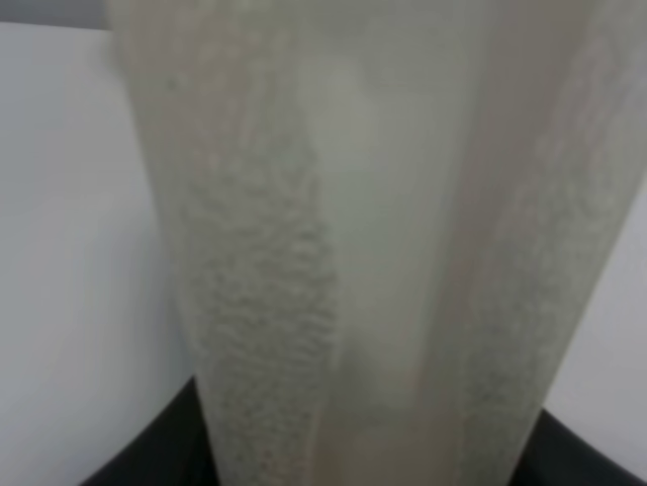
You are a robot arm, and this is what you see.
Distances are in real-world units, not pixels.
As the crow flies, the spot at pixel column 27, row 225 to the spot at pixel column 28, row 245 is 1.0 centimetres.
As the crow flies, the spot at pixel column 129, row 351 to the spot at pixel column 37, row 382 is 2.1 centimetres.
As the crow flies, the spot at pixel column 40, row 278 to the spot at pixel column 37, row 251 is 1.3 centimetres.
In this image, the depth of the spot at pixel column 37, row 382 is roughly 14.4 centimetres.
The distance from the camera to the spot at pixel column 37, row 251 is 18.1 centimetres.
